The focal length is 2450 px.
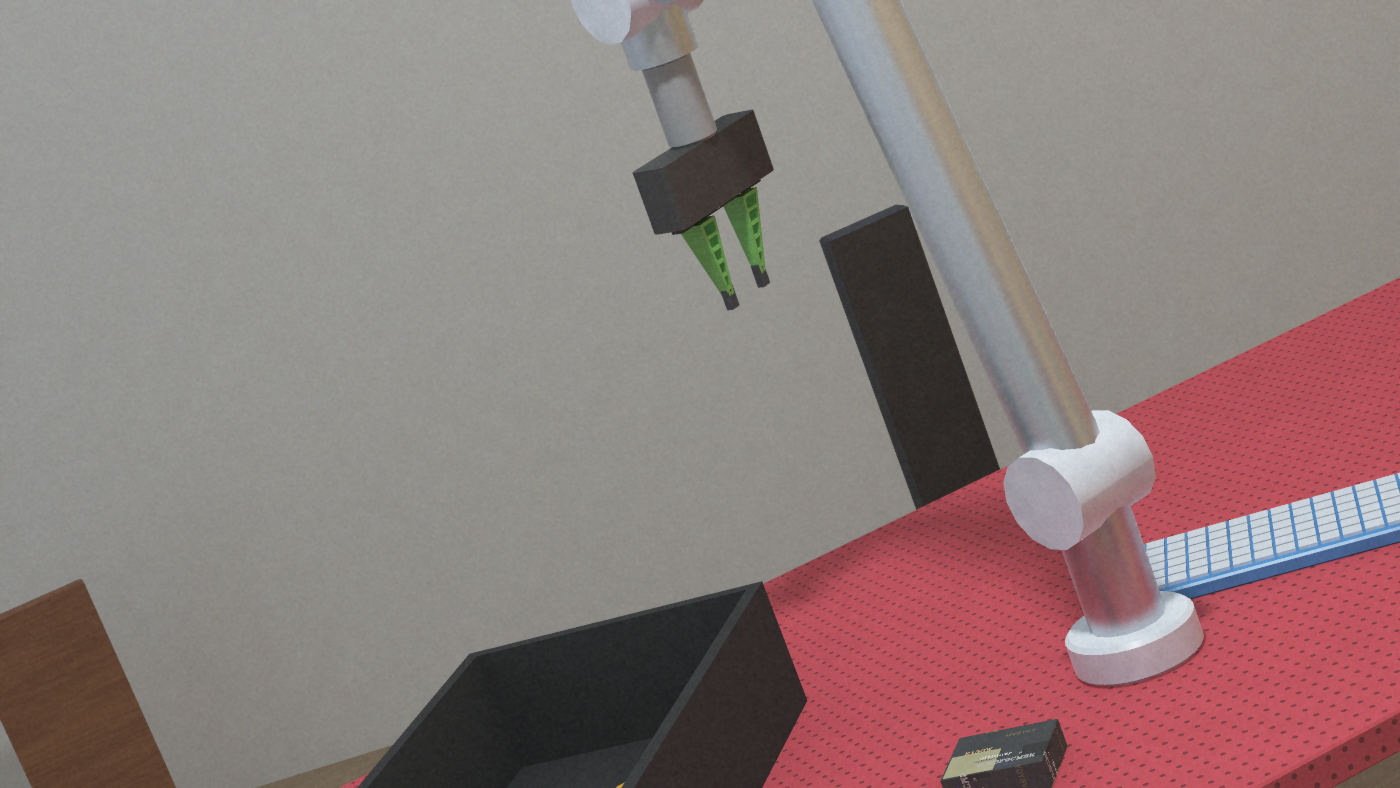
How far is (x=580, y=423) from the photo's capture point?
4.433m

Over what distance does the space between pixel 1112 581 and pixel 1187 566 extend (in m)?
0.187

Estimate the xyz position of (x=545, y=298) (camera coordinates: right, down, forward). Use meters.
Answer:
(-0.276, -0.171, 4.375)

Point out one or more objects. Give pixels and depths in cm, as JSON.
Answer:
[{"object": "keyboard", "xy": [1279, 539], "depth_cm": 211.3}]

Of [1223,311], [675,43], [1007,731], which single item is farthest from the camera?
[1223,311]

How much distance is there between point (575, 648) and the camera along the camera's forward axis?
223.2 centimetres

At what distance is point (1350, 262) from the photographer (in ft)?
13.843

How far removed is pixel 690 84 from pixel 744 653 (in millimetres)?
498

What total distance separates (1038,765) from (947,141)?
490 millimetres

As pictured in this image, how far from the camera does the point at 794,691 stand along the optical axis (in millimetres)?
2176

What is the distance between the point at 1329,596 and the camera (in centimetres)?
200.3

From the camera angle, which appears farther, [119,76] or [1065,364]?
[119,76]

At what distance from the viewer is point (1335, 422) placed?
2396 mm

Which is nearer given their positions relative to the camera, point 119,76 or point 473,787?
point 473,787

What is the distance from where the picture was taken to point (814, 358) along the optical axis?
14.297 ft

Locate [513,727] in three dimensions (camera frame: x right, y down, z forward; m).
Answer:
(-0.173, 0.310, 2.278)

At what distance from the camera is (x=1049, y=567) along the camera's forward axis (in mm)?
2300

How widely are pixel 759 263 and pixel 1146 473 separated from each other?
1.432ft
